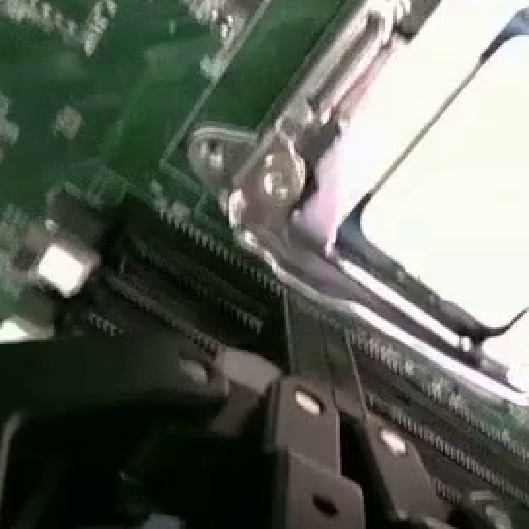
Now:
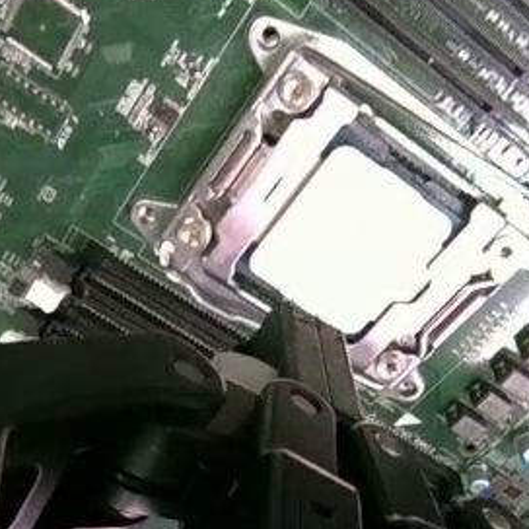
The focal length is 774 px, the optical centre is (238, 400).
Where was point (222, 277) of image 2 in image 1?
[318, 243]
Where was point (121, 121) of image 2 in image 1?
[179, 8]
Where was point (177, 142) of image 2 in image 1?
[262, 40]
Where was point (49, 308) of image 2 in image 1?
[70, 287]
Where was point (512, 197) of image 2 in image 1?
out of view
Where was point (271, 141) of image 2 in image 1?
[406, 33]
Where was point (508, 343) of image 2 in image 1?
out of view
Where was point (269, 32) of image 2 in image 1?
out of view
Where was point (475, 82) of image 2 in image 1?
out of view
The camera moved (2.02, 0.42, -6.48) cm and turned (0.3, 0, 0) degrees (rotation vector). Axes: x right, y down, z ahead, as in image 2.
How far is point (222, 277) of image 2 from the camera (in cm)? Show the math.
In image 1: (318, 243)
Lens distortion: small
Without the rotation = (318, 243) rotated by (-0.3, 0, 0) degrees = (318, 247)
Disparity in x = 318 - 222 = 96 px
Pixels from centre = 318 - 238 = 80 px
Depth = (focal length · move right - pixels from centre · move ahead) / disparity = (774 · 2.02 - 80 · (-6.48)) / 96 = (1563.48 - (-518.4)) / 96 = 2081.88 / 96 = 21.7 cm
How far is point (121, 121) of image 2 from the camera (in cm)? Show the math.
In image 1: (179, 8)
Lens distortion: small
Without the rotation = (179, 8) rotated by (-0.3, 0, 0) degrees = (179, 13)
Disparity in y = 13 - 121 = -108 px
Pixels from centre = 13 - 400 = -387 px
Depth = (focal length · move down - pixels from centre · move ahead) / disparity = (774 · 0.42 - (-387) · (-6.48)) / (-108) = (325.08 - 2507.76) / (-108) = -2182.68 / (-108) = 20.2 cm
